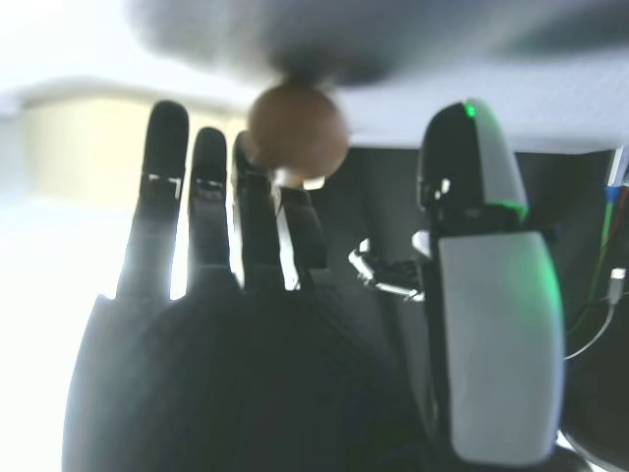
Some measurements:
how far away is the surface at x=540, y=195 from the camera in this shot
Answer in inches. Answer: It's 28.9 inches away.
